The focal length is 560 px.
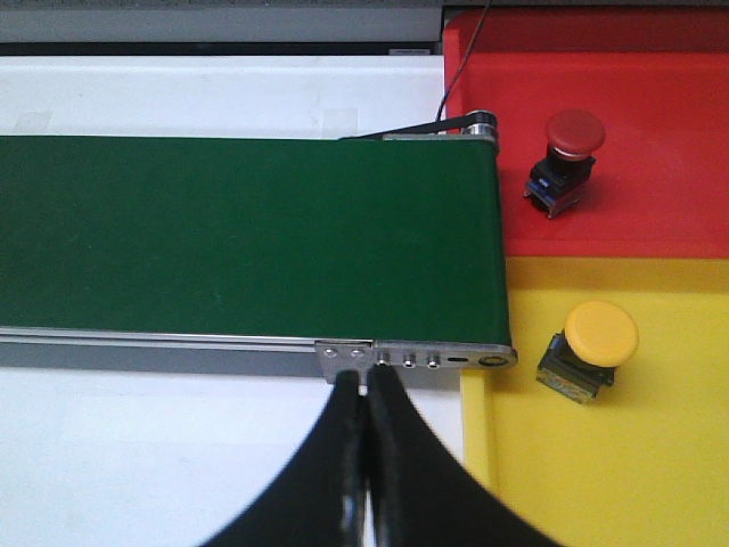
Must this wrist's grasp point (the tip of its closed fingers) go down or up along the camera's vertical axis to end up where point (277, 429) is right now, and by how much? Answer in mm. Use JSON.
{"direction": "down", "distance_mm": 77}

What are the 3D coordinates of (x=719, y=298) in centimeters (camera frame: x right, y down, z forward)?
(24.8, 2.6, 39.1)

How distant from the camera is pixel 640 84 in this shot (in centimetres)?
49.5

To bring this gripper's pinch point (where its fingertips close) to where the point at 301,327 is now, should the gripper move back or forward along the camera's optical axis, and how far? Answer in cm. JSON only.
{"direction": "forward", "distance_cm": 20.6}

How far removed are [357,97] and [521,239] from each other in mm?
213

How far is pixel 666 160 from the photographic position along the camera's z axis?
0.453 meters

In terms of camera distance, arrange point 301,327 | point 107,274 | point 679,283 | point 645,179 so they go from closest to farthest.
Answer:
point 301,327 < point 107,274 < point 679,283 < point 645,179

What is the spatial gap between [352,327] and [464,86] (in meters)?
0.261

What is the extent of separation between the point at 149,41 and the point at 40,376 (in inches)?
13.06

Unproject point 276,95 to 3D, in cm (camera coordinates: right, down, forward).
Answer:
(-7.7, -15.2, 51.6)

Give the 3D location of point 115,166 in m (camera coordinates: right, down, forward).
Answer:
(-0.168, -0.064, 0.387)

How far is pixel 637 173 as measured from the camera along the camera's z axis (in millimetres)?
447

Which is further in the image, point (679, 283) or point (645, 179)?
point (645, 179)

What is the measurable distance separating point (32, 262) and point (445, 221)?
0.850 feet

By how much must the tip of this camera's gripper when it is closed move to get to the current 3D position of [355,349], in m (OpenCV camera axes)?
(-0.006, 0.019, 0.202)

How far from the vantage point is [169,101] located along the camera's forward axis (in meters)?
0.518

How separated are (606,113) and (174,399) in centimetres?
41.2

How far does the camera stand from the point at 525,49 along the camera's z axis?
0.520 m

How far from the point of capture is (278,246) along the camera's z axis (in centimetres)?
35.0

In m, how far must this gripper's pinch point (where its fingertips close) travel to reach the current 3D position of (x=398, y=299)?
0.213

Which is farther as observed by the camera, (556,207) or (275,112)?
(275,112)

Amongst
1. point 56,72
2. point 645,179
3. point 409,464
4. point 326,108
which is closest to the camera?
point 409,464

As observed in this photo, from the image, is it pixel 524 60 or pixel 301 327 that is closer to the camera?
pixel 301 327

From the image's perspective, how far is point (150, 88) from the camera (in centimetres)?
52.9

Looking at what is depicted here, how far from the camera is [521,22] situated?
1.640 feet

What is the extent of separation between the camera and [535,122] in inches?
18.91

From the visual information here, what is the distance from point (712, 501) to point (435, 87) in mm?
374
